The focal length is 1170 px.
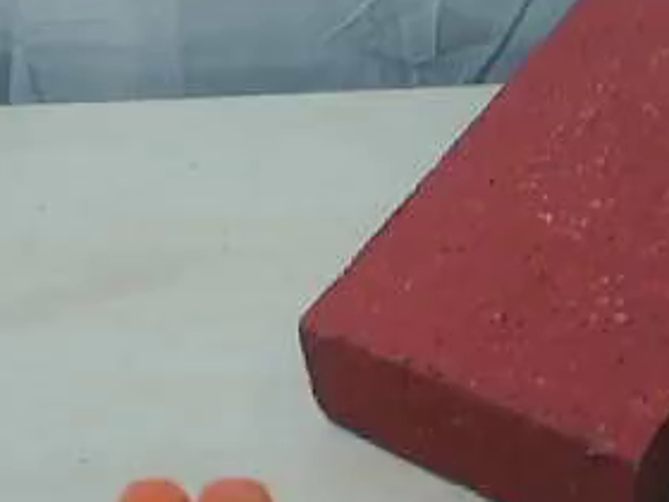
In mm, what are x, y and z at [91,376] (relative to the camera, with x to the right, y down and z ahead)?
(-92, 48, 442)

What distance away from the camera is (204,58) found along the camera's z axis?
0.706 meters

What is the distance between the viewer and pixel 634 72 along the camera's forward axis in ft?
1.496

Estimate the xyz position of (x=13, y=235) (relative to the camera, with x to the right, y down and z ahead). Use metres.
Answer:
(-0.150, -0.007, 0.537)

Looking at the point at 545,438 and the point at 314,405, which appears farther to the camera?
the point at 314,405

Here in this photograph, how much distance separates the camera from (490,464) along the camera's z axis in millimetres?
380

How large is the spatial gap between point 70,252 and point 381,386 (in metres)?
0.195

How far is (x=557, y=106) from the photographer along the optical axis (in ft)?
1.472

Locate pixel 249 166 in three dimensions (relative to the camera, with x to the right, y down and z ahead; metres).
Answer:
(-0.043, -0.044, 0.604)

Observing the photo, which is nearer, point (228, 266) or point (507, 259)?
point (507, 259)

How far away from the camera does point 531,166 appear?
428mm

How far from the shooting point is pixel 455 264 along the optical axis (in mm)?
400

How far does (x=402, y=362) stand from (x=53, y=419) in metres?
0.132

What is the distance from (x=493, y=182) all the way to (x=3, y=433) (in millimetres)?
195

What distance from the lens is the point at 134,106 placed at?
0.669 m

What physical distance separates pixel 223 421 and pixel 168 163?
217mm

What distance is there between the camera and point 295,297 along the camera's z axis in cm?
49.5

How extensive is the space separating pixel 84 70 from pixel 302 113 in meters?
0.141

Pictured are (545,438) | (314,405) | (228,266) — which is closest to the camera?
(545,438)

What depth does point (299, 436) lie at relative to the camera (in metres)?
0.416

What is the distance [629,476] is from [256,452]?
0.124 meters

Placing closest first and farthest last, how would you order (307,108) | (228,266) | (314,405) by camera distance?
1. (314,405)
2. (228,266)
3. (307,108)

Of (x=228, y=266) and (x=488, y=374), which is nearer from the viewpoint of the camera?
(x=488, y=374)
